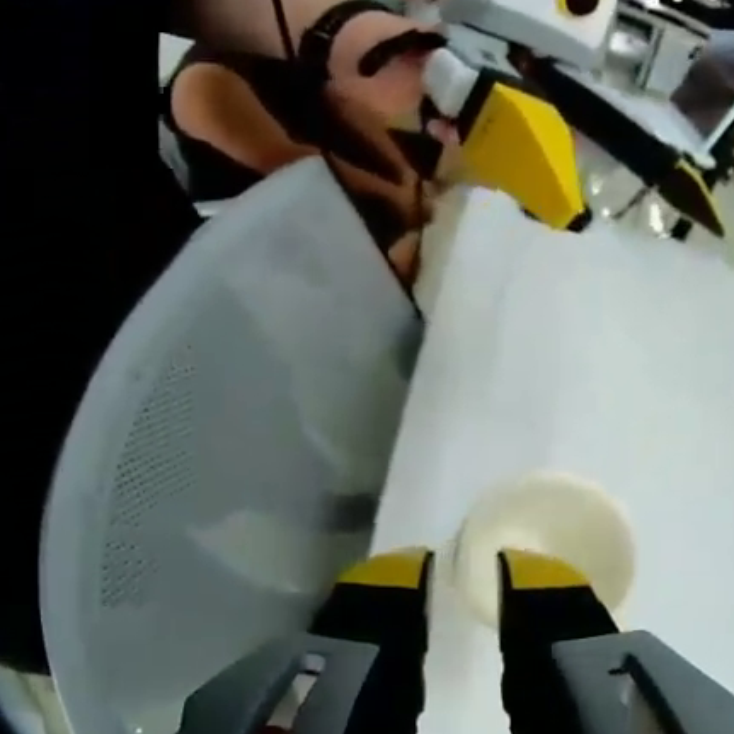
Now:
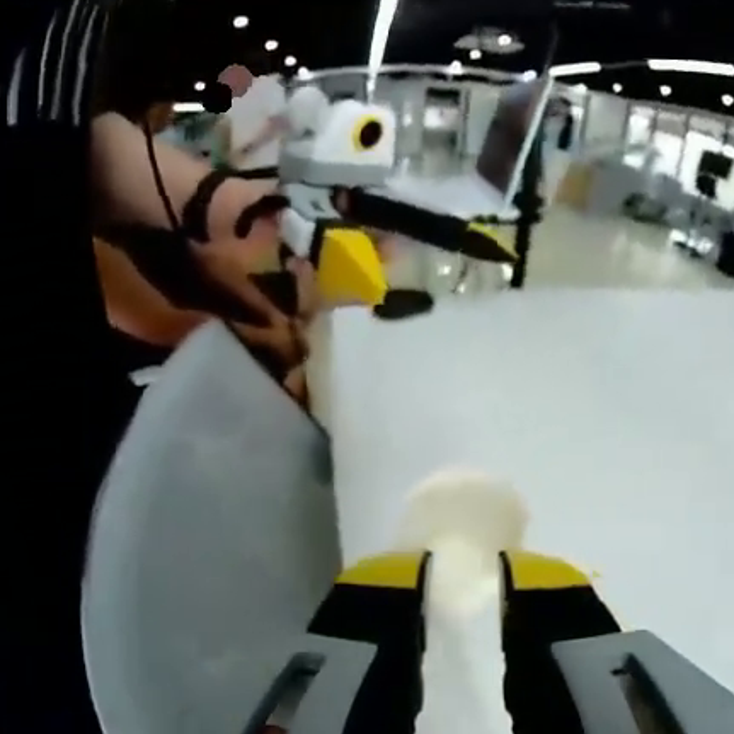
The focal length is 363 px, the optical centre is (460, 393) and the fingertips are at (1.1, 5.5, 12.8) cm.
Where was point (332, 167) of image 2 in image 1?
[520, 19]
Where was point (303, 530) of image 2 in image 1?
[365, 415]
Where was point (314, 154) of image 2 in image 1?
out of view
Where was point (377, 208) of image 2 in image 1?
[566, 92]
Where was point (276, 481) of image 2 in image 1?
[348, 353]
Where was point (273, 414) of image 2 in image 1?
[365, 278]
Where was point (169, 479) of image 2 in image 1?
[213, 320]
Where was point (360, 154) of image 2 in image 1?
[562, 18]
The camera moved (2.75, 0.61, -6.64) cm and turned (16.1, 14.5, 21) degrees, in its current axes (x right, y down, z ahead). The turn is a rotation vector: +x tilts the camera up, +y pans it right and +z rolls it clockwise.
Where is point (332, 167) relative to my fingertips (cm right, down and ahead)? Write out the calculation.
Same point in image 1: (520, 19)
Lens distortion: too large to triangulate
Estimated depth: about 19.8 cm
Right of the camera: about -8.6 cm
Down from the camera: about -15.2 cm
Offset = (right, down, depth) - fingertips = (-8.6, -15.2, 19.8) - (1.1, 5.5, 12.8) = (-9.7, -20.7, 7.0) cm
Between the fingers? no
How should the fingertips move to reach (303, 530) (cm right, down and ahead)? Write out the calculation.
Same point in image 1: (365, 415)
Lens distortion: too large to triangulate
Estimated depth: about 28.5 cm
Right of the camera: about -14.0 cm
Down from the camera: about 12.2 cm
Offset = (right, down, depth) - fingertips = (-14.0, 12.2, 28.5) - (1.1, 5.5, 12.8) = (-15.1, 6.7, 15.7) cm
Between the fingers? no
